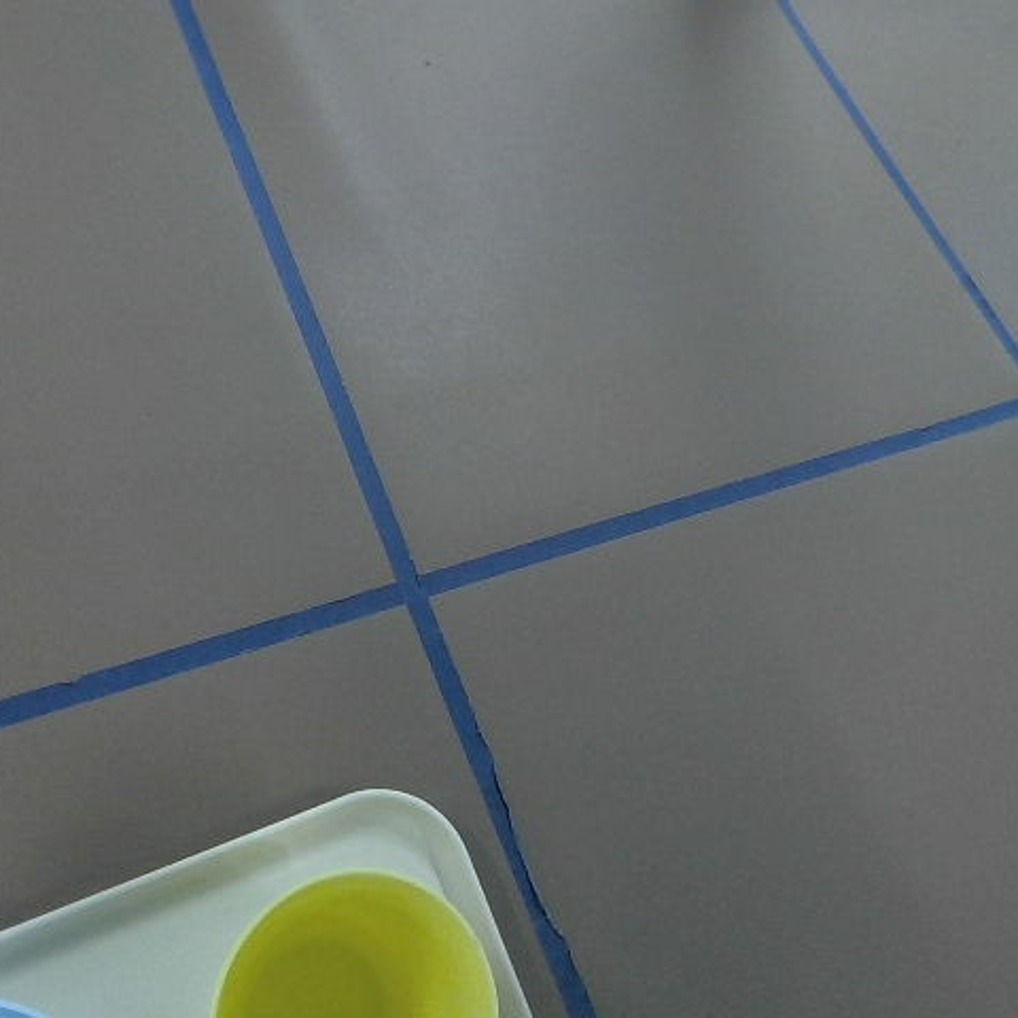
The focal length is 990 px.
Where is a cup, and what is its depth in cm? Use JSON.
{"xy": [357, 944], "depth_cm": 32.5}
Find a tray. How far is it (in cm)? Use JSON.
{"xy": [141, 949], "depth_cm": 32.2}
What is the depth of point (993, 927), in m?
0.41
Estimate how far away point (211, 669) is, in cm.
36.9
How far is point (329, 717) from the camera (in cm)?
37.4
